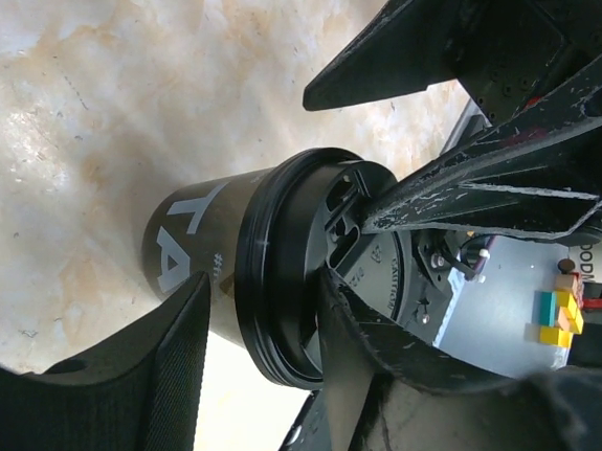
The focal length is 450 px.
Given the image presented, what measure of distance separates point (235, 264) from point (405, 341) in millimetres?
69

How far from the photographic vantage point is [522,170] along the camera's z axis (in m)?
0.161

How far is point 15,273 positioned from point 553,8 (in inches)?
9.08

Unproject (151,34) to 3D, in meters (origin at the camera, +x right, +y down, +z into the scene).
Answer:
(-0.072, -0.092, 0.211)

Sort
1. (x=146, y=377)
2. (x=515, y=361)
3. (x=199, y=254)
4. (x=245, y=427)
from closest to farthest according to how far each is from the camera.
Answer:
1. (x=146, y=377)
2. (x=199, y=254)
3. (x=245, y=427)
4. (x=515, y=361)

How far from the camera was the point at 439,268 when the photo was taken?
43.4 centimetres

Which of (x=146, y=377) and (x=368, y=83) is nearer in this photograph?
(x=146, y=377)

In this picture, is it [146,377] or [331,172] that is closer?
[146,377]

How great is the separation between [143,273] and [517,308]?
0.567m

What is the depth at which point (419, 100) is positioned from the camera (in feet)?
1.372

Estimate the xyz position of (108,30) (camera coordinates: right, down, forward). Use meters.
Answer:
(-0.087, -0.087, 0.195)

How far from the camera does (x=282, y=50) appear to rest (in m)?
0.280

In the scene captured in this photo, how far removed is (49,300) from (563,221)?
20.6 centimetres

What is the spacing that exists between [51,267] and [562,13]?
218 millimetres

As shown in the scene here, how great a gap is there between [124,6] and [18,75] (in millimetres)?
61

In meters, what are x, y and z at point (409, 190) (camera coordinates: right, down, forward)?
(0.036, -0.012, 0.156)

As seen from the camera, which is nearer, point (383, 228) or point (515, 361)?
point (383, 228)

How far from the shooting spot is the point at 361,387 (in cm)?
7.8

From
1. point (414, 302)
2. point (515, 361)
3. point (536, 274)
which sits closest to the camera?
point (414, 302)

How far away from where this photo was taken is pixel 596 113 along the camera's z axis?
0.132 m

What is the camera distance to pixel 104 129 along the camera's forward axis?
19.5cm

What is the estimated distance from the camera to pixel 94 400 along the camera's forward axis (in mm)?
44

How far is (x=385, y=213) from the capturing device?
0.525 ft
